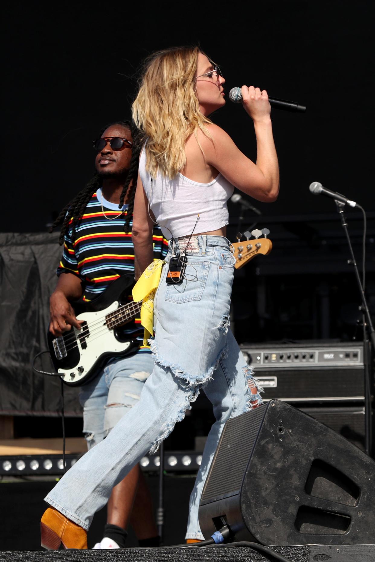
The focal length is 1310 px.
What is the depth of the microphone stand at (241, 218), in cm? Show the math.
Endpoints: (241, 199), (240, 233)
True size ~ 24.4 cm
Apparent size = sqrt((241 - 240)**2 + (233 - 199)**2) = 34 px
Depth = focal length * true size / apparent size = 1310 * 24.4 / 34 = 940.1 cm
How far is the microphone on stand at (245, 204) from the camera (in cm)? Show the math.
Endpoints: (231, 195), (261, 214)
True size ~ 27.1 cm
Apparent size = sqrt((261 - 231)**2 + (214 - 195)**2) = 36 px
Depth = focal length * true size / apparent size = 1310 * 27.1 / 36 = 986.1 cm
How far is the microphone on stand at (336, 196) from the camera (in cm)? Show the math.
Endpoints: (309, 185), (354, 207)
True size ~ 27.7 cm
Apparent size = sqrt((354 - 309)**2 + (207 - 185)**2) = 50 px
Depth = focal length * true size / apparent size = 1310 * 27.7 / 50 = 725.7 cm
